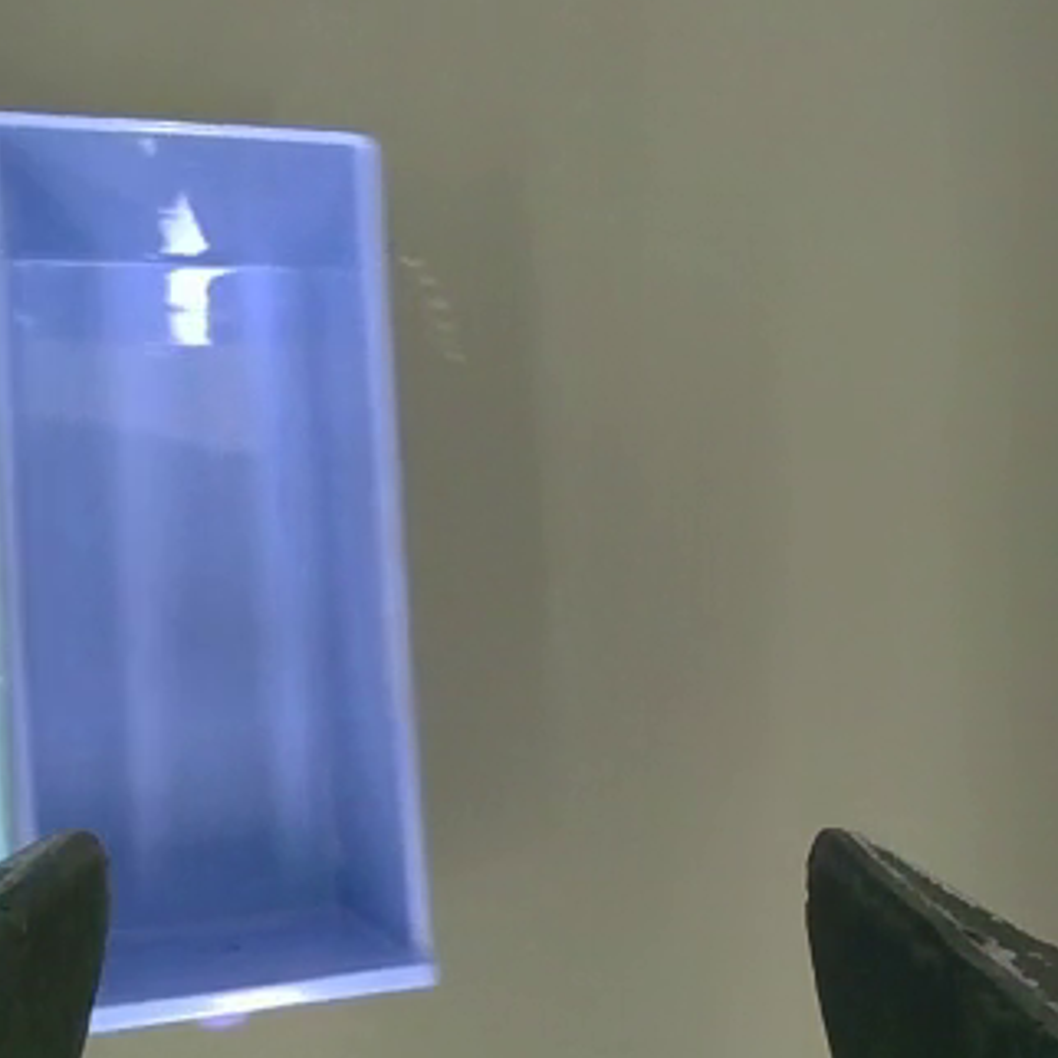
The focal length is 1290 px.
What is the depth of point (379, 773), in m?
0.269
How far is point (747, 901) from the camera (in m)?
0.350
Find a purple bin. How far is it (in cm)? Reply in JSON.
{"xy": [198, 540], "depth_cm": 31.2}
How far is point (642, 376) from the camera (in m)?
0.346
